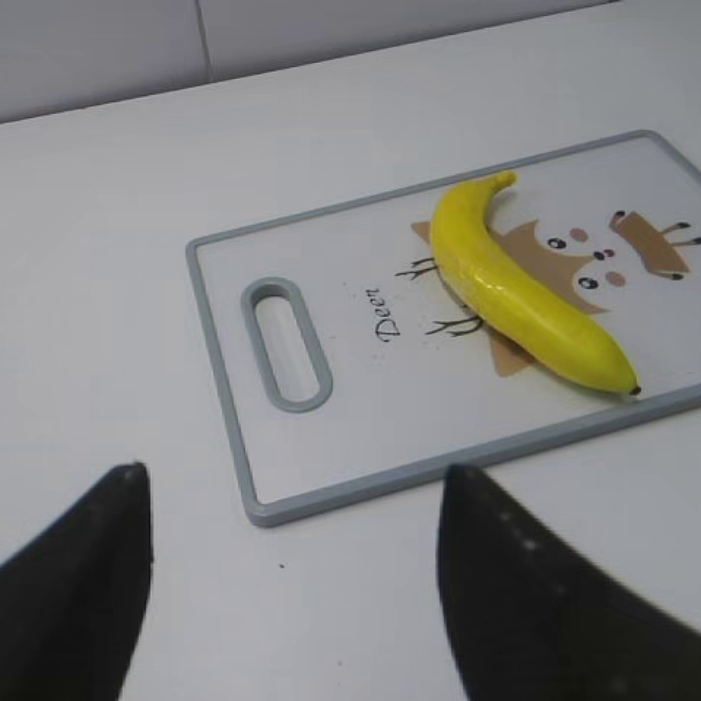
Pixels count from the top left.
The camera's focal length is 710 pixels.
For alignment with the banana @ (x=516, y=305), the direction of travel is right.
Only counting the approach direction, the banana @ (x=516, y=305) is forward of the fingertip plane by 28.8 cm.
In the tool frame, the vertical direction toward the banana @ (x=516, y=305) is down.
